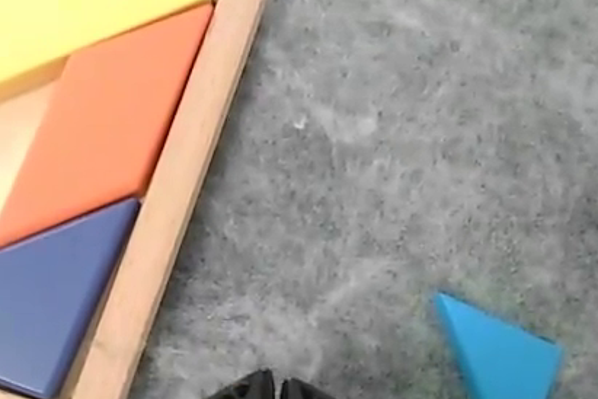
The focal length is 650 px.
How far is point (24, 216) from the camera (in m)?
0.142
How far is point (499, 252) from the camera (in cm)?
17.0
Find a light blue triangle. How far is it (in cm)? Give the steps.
Location: (504, 372)
Edges: (468, 389), (562, 351)
Size in pixels = √((562 − 468)² + (389 − 351)²) = 101 px
Actual size ≈ 2.5 cm
Depth = focal length × actual size ÷ size in pixels = 650 × 2.5 ÷ 101 = 16.1 cm
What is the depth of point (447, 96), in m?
0.171
